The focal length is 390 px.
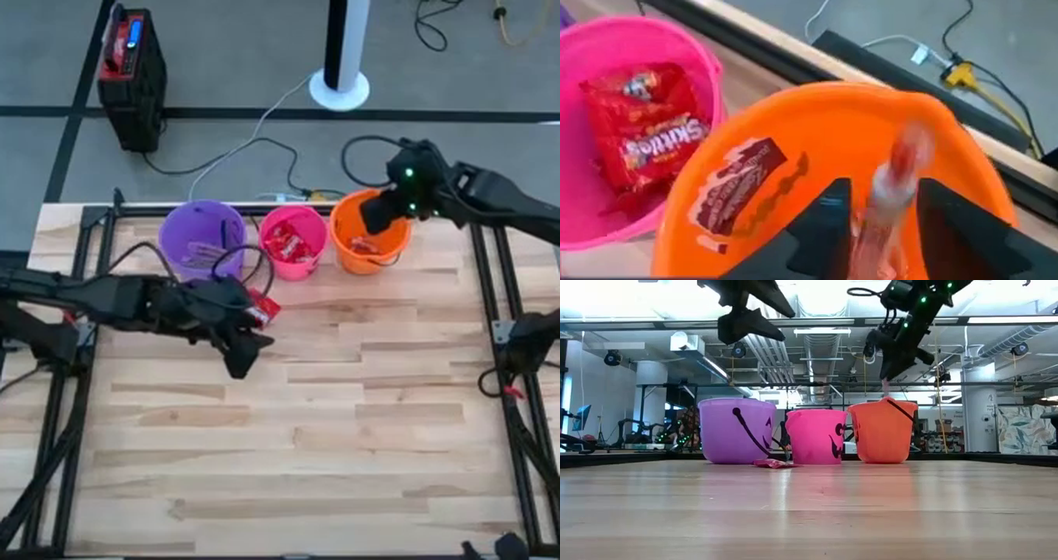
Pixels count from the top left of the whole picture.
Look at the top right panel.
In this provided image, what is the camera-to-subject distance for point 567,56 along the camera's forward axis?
10.97 inches

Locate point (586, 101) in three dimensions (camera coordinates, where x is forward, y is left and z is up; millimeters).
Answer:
(303, 158, 28)

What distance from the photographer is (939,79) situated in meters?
1.225

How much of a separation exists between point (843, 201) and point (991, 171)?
4.70 inches

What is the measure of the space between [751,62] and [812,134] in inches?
6.48

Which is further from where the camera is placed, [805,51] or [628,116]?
[805,51]

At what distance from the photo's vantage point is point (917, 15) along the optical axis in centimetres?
133.9

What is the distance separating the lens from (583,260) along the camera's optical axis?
1.096 feet

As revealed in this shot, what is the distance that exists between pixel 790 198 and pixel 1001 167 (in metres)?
0.164

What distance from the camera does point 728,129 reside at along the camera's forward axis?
20.7cm

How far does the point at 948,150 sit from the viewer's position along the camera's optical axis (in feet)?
0.631

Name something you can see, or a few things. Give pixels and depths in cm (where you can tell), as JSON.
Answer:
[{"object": "thin pink-white candy stick", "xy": [886, 201]}, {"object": "orange bucket", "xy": [735, 186], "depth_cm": 22.9}]

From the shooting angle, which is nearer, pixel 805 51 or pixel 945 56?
pixel 805 51

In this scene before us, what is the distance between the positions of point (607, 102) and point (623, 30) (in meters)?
0.056

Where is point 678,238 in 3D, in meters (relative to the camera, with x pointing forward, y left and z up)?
(0.196, 0.061, -0.046)

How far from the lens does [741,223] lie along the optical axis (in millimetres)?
248

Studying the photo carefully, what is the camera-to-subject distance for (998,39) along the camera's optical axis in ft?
4.141

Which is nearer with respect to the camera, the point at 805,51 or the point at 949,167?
the point at 949,167
